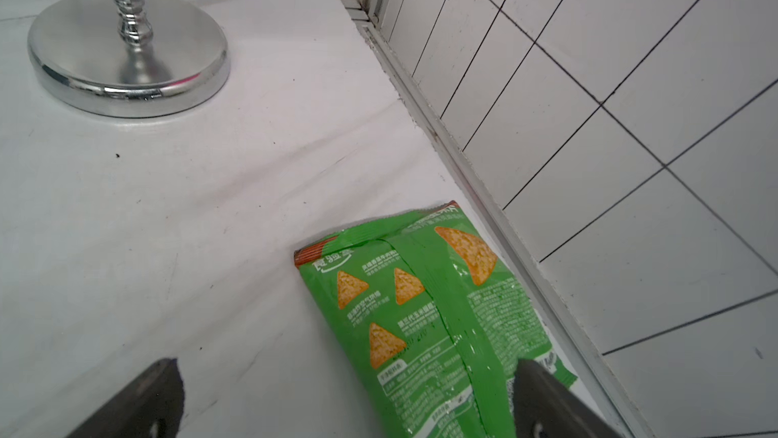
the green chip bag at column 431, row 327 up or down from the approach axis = Down.
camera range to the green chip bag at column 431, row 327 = 18 centimetres.
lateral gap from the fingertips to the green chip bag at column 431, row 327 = Right 4 centimetres.
